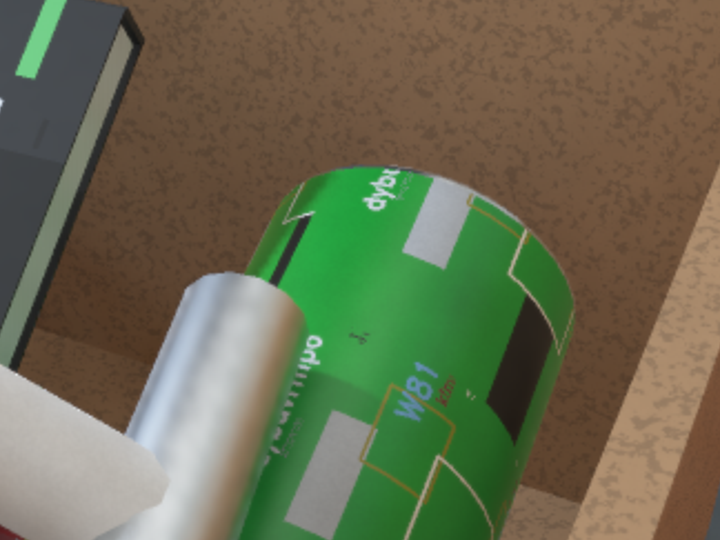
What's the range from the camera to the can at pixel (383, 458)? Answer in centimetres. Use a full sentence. The distance between the lens and the can at pixel (383, 458) is 38.9cm.
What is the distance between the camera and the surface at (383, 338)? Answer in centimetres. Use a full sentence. Measured from the camera, the surface at (383, 338) is 40.4cm away.
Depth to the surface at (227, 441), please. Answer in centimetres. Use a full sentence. The surface at (227, 441) sits 35.9cm from the camera.
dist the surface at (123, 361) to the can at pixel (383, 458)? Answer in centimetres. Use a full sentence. Measured in 3D, the distance from the surface at (123, 361) to the can at pixel (383, 458) is 22.2cm.
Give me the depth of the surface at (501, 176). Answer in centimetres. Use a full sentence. The distance between the lens and the surface at (501, 176) is 51.8cm.
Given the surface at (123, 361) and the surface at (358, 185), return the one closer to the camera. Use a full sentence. Of the surface at (123, 361) and the surface at (358, 185), nearest the camera position is the surface at (358, 185).
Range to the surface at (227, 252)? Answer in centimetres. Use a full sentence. From where the picture was taken, the surface at (227, 252) is about 56.3cm away.
